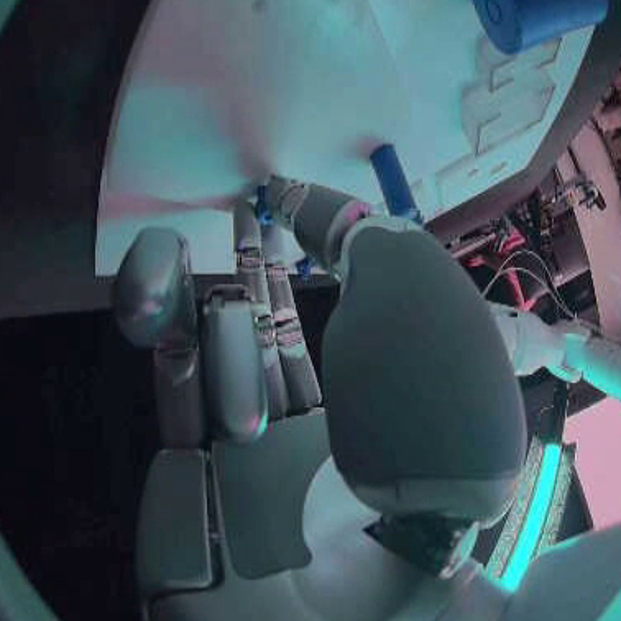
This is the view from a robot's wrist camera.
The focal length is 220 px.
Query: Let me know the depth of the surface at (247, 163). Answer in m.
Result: 0.104 m
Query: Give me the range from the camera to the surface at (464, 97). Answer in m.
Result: 0.093 m
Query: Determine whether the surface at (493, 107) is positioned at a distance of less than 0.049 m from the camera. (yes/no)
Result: no
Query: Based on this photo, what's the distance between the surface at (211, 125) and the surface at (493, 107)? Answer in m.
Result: 0.164 m
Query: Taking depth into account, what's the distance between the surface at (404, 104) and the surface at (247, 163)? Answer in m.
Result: 0.093 m
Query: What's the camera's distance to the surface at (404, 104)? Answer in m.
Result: 0.094 m
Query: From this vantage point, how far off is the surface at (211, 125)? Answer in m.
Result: 0.076 m
